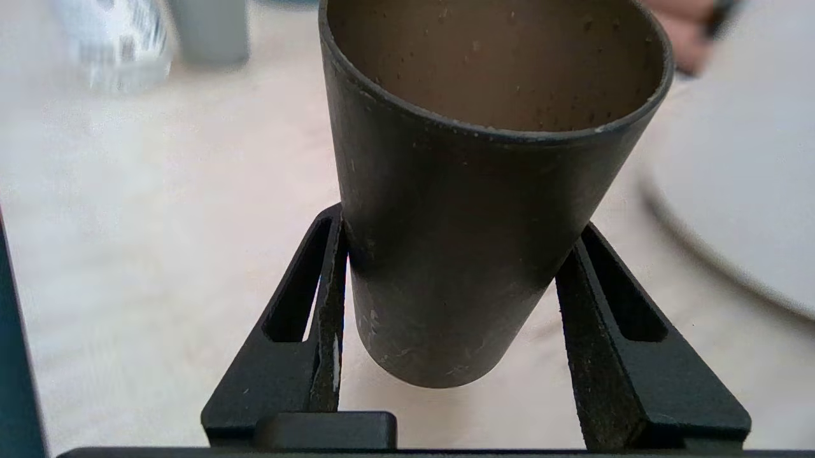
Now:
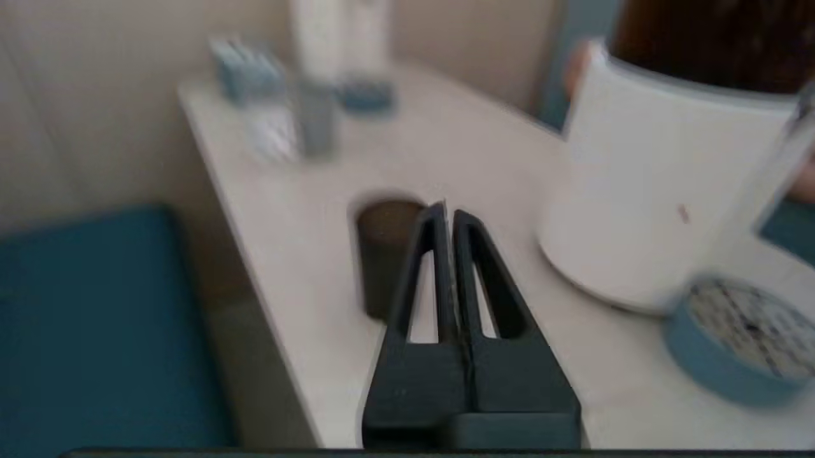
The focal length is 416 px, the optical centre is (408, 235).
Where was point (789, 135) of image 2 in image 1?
out of view
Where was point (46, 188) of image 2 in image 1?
out of view
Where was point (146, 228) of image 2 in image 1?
out of view
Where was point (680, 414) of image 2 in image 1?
out of view
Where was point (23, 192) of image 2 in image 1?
out of view
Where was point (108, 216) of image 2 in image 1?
out of view
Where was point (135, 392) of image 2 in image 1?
out of view
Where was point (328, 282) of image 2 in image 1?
hidden
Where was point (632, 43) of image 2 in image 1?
out of view
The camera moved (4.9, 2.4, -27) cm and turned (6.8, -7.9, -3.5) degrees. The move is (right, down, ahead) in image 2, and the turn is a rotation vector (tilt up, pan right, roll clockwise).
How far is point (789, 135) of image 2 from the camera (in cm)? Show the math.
Match in image 1: out of view, so can't triangulate
Depth by eye ~ 33.2 cm
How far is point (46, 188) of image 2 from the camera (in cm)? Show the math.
Match in image 1: out of view, so can't triangulate
Depth by eye ~ 100.3 cm
